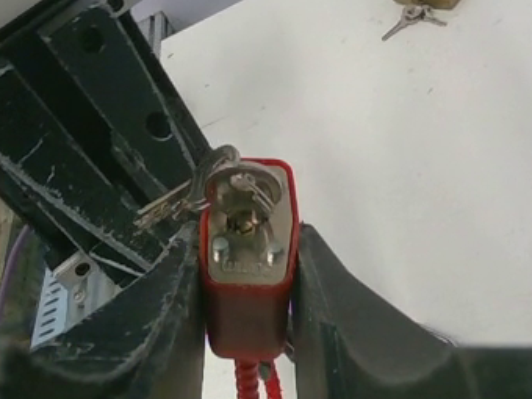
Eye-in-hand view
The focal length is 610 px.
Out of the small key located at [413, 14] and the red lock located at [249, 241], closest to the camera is the red lock.
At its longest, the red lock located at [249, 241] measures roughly 4.4 cm.
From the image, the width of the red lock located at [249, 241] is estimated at 1.9 cm.
